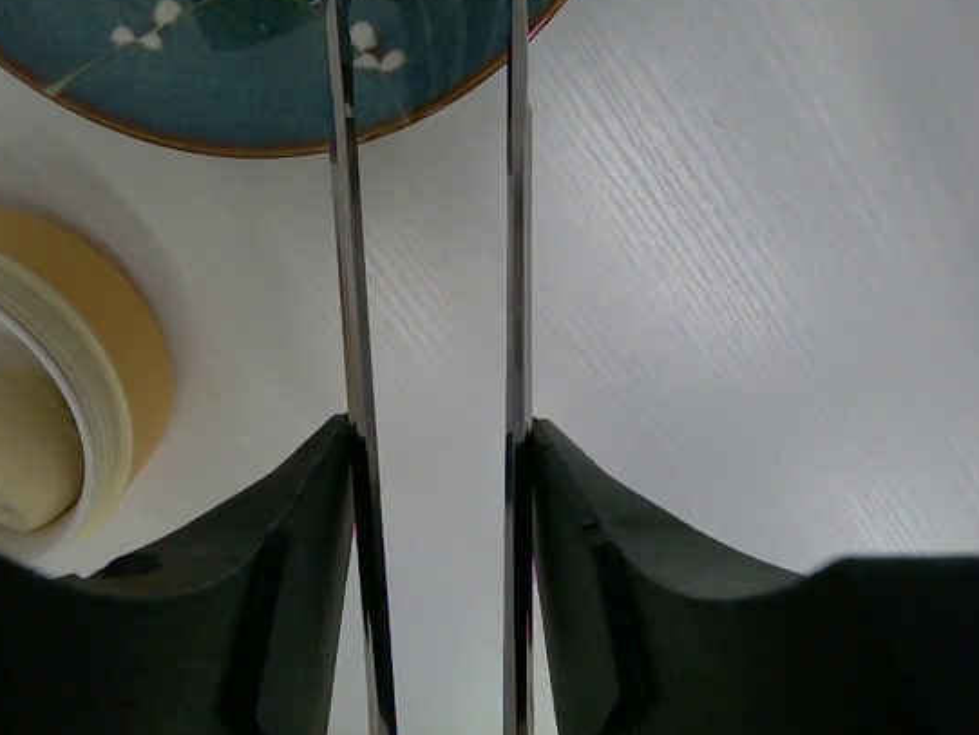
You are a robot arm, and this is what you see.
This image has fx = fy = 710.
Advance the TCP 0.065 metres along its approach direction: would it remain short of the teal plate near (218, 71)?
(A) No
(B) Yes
(B) Yes
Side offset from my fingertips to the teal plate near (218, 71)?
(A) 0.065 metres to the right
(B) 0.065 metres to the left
(B) 0.065 metres to the left
